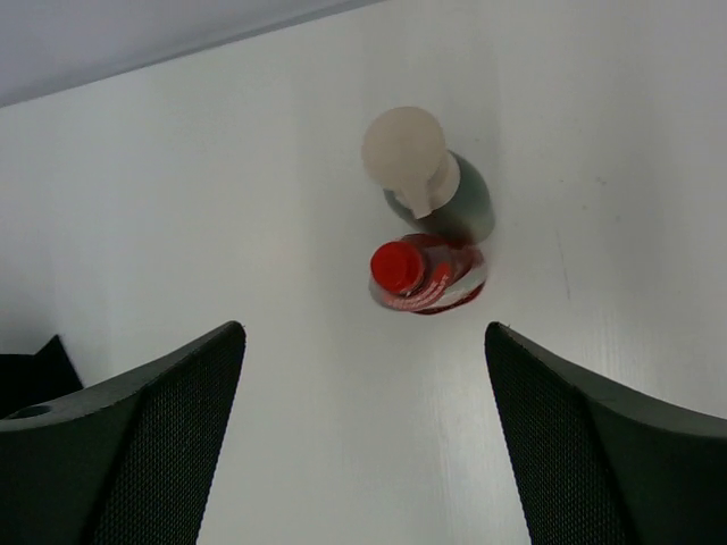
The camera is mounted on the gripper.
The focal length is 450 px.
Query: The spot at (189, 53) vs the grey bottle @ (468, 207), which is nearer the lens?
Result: It's the grey bottle @ (468, 207).
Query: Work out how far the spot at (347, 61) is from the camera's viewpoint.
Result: Roughly 49.1 cm from the viewpoint.
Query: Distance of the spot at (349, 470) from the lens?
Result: It's 45.9 cm away.
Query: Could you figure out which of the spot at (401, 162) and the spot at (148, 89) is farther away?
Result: The spot at (148, 89) is more distant.
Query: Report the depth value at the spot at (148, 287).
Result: Somewhere near 55.5 cm.
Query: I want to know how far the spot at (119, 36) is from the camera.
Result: It's roughly 53.7 cm from the lens.
